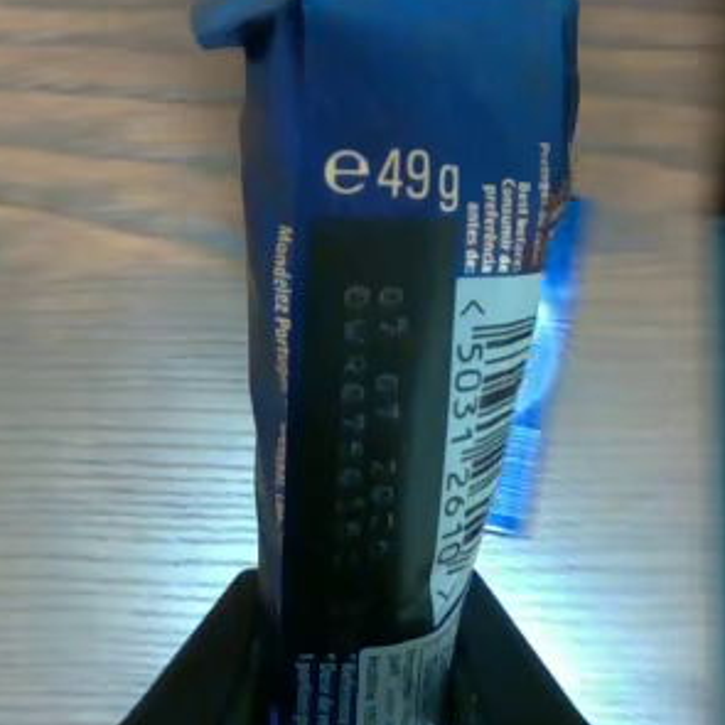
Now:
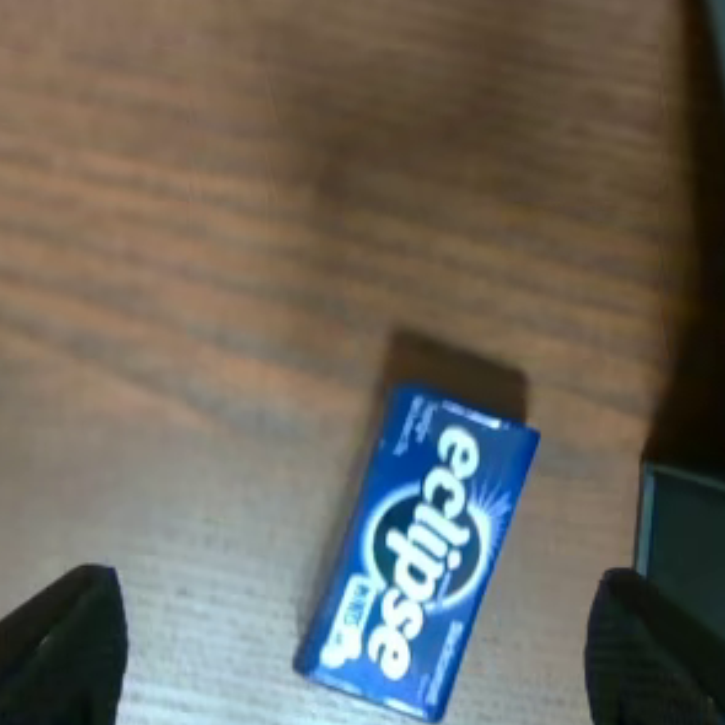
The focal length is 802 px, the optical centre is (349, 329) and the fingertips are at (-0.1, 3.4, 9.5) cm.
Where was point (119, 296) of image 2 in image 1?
[80, 137]
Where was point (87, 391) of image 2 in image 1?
[72, 250]
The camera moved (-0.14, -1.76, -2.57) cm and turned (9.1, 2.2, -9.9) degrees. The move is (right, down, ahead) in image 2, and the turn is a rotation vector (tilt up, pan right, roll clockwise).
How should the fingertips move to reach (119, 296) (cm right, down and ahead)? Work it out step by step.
Same point in image 1: (80, 137)
Lens distortion: small
Corrected for the turn = (80, 137) rotated by (-9.1, -2.2, 9.9) degrees = (80, 221)
Shift in y = 221 − 296 = -75 px
Pixels from centre = 221 − 329 = -108 px
Depth = (focal length × move down − pixels from centre × move ahead) / shift = (802 × (-1.76) − (-108) × (-2.57)) / (-75) = (-1411.52 − 277.56) / (-75) = -1689.08 / (-75) = 22.5 cm
Right of the camera = (x − centre x) × depth / focal length = (119 − 349) × 22.5 / 802 = -6.5 cm
Down from the camera = (y − centre y) × depth / focal length = (296 − 329) × 22.5 / 802 = -0.9 cm
Offset = (right, down, depth) − fingertips = (-6.5, -0.9, 22.5) − (-0.1, 3.4, 9.5) = (-6.4, -4.3, 13.0) cm
Between the fingers? no
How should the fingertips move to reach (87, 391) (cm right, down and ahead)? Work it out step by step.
Same point in image 1: (72, 250)
Lens distortion: small
Corrected for the turn = (72, 250) rotated by (-9.1, -2.2, 9.9) degrees = (46, 327)
Shift in y = 327 − 391 = -64 px
Pixels from centre = 327 − 329 = -2 px
Depth = (focal length × move down − pixels from centre × move ahead) / shift = (802 × (-1.76) − (-2) × (-2.57)) / (-64) = (-1411.52 − 5.14) / (-64) = -1416.66 / (-64) = 22.1 cm
Right of the camera = (x − centre x) × depth / focal length = (87 − 349) × 22.1 / 802 = -7.2 cm
Down from the camera = (y − centre y) × depth / focal length = (391 − 329) × 22.1 / 802 = 1.7 cm
Offset = (right, down, depth) − fingertips = (-7.2, 1.7, 22.1) − (-0.1, 3.4, 9.5) = (-7.1, -1.7, 12.6) cm
Between the fingers? no
